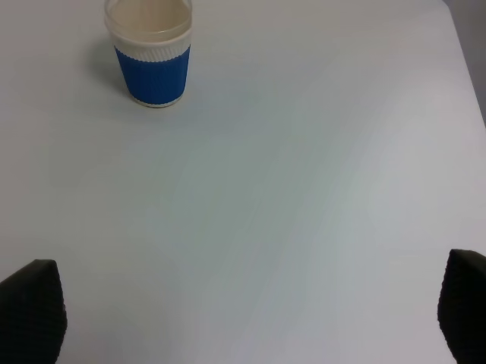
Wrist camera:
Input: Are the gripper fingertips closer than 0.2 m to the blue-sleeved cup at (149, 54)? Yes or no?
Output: No
